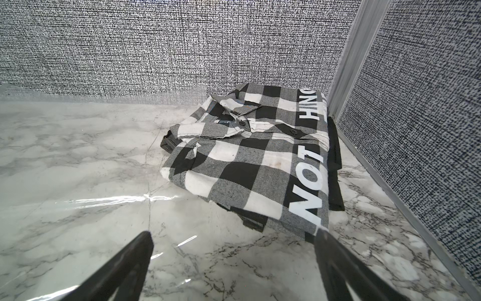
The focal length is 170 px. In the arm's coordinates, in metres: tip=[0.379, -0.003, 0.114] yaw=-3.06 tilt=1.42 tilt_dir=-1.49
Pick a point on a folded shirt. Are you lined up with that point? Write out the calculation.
Folded shirt: pixel (254, 156)
Going straight down, the gripper lands: below the picture
Offset right in the picture ≈ 0.027 m
Offset up in the picture ≈ 0.130 m
Picture right, in the arm's axes = (cos(yaw), sin(yaw)) = (cos(-3.06), sin(-3.06)) = (-0.997, -0.082)
Picture up, in the arm's axes = (-sin(yaw), cos(yaw)) = (0.082, -0.997)
Move = offset right × picture right + offset up × picture up = 0.027 × (-0.997, -0.082) + 0.130 × (0.082, -0.997) = (-0.016, -0.132) m
Goal = tip + move = (0.379, -0.003) + (-0.016, -0.132) = (0.363, -0.135) m
Distance to move = √((-0.016)² + (-0.132)²) = 0.133 m
Lined up (within 0.02 m)? 0.133 ≥ 0.02, so no
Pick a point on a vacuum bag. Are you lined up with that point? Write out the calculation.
Vacuum bag: pixel (78, 198)
Going straight down, the gripper lands: below the picture
Offset right in the picture ≈ -0.215 m
Offset up in the picture ≈ 0.099 m
Picture right, in the arm's axes = (cos(yaw), sin(yaw)) = (cos(-3.06), sin(-3.06)) = (-0.997, -0.082)
Picture up, in the arm's axes = (-sin(yaw), cos(yaw)) = (0.082, -0.997)
Move = offset right × picture right + offset up × picture up = -0.215 × (-0.997, -0.082) + 0.099 × (0.082, -0.997) = (0.222, -0.081) m
Goal = tip + move = (0.379, -0.003) + (0.222, -0.081) = (0.601, -0.084) m
Distance to move = √(0.222² + (-0.081)²) = 0.236 m
Lined up (within 0.02 m)? 0.236 ≥ 0.02, so no
